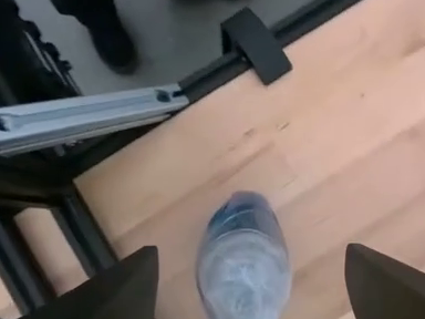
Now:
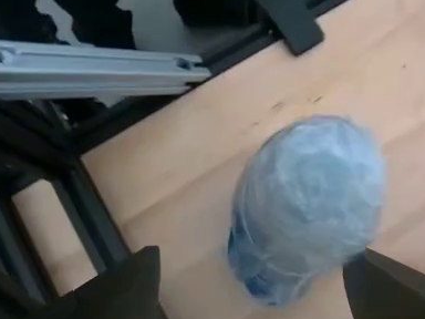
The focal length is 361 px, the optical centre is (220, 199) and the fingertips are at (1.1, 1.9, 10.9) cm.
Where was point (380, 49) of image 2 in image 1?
[342, 78]
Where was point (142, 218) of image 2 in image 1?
[131, 235]
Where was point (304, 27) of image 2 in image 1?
[273, 57]
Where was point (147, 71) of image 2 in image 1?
[130, 111]
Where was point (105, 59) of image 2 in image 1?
[92, 106]
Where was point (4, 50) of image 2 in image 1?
[6, 116]
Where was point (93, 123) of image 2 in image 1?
[84, 147]
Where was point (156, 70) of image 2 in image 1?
[138, 108]
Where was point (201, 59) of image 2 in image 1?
[180, 87]
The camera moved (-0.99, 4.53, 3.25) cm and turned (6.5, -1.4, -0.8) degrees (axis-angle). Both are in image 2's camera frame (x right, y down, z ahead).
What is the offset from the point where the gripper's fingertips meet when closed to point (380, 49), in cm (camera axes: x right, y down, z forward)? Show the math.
Match in image 1: (342, 78)
Lens distortion: small
Corrected for the turn = (342, 78) rotated by (-6.5, 1.4, 0.8) degrees = (349, 123)
Parallax in y = 123 - 49 = 74 px
Pixels from centre = 123 - 199 = -76 px
Depth = (focal length * move down - pixels from centre * move ahead) / parallax = (361 * 4.53 - (-76) * 3.25) / 74 = (1635.33 - (-247)) / 74 = 1882.33 / 74 = 25.4 cm
Right of the camera = (x - centre x) * depth / focal length = (380 - 220) * 25.4 / 361 = 11.3 cm
Down from the camera = (y - centre y) * depth / focal length = (49 - 199) * 25.4 / 361 = -10.6 cm
Offset = (right, down, depth) - fingertips = (11.3, -10.6, 25.4) - (1.1, 1.9, 10.9) = (10.2, -12.5, 14.5) cm
Would the fingertips close on that exact spot? no
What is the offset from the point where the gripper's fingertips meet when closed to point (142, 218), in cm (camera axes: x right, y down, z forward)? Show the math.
Match in image 1: (131, 235)
Lens distortion: small
Corrected for the turn = (131, 235) rotated by (-6.5, 1.4, 0.8) degrees = (138, 275)
Parallax in y = 275 - 218 = 57 px
Pixels from centre = 275 - 199 = 76 px
Depth = (focal length * move down - pixels from centre * move ahead) / parallax = (361 * 4.53 - 76 * 3.25) / 57 = (1635.33 - 247) / 57 = 1388.33 / 57 = 24.4 cm
Right of the camera = (x - centre x) * depth / focal length = (142 - 220) * 24.4 / 361 = -5.3 cm
Down from the camera = (y - centre y) * depth / focal length = (218 - 199) * 24.4 / 361 = 1.3 cm
Offset = (right, down, depth) - fingertips = (-5.3, 1.3, 24.4) - (1.1, 1.9, 10.9) = (-6.4, -0.6, 13.5) cm
Would the fingertips close on that exact spot? no
